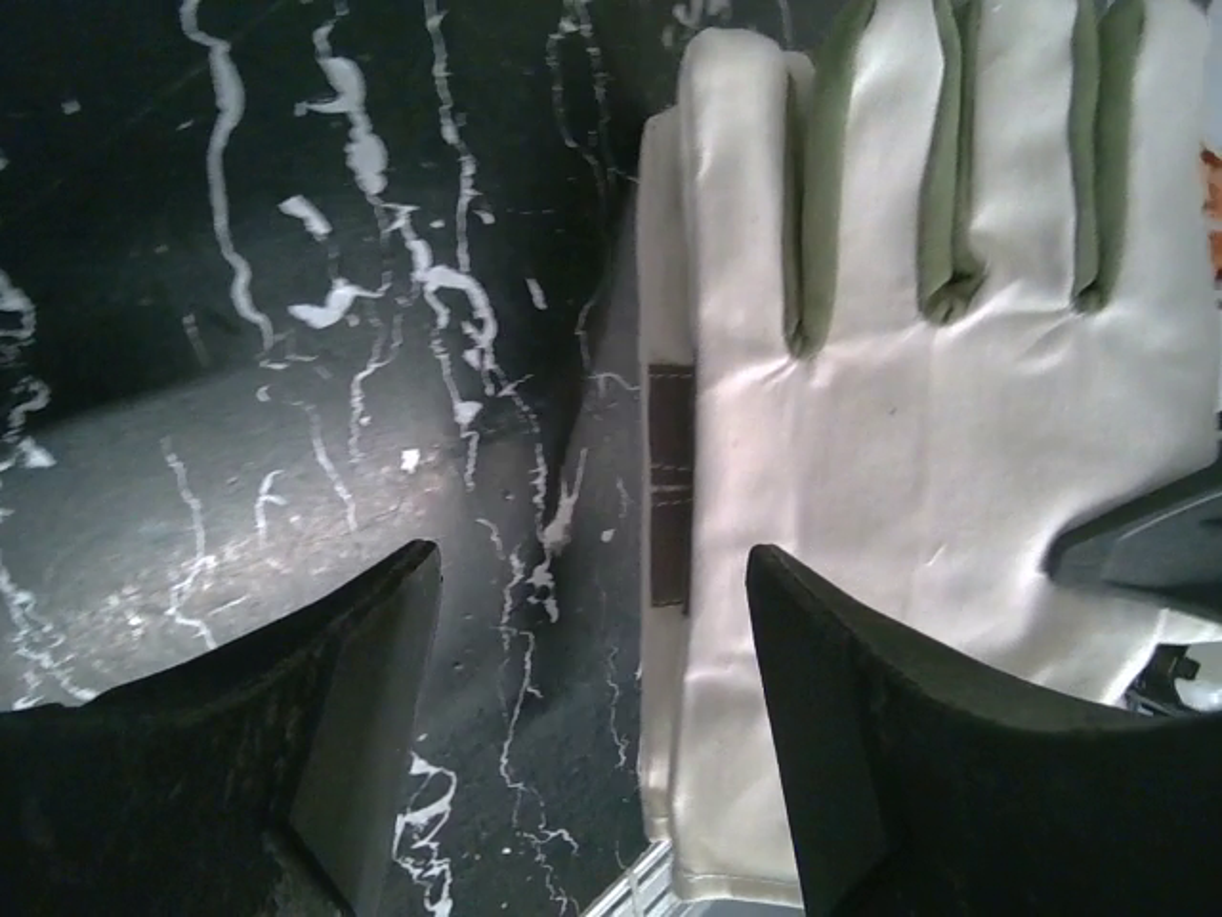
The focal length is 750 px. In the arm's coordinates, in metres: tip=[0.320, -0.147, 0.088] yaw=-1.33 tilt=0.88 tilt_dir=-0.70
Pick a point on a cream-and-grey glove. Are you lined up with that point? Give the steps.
Cream-and-grey glove: at (951, 304)
Going straight down, the gripper lands at: (394, 453)
Offset right in the image: about 0.102 m
Offset up in the image: about 0.041 m
Image right, in the arm's axes = (cos(yaw), sin(yaw)) = (cos(-1.33), sin(-1.33)) = (0.238, -0.971)
Image up, in the arm's axes = (-sin(yaw), cos(yaw)) = (0.971, 0.238)
Move = offset right * image right + offset up * image up = 0.102 * (0.238, -0.971) + 0.041 * (0.971, 0.238) = (0.064, -0.089) m
Target = tip + move = (0.320, -0.147) + (0.064, -0.089) = (0.384, -0.236) m
Distance to move = sqrt(0.064^2 + (-0.089)^2) = 0.110 m
Lined up (within 0.02 m)? 0.110 >= 0.02, so no
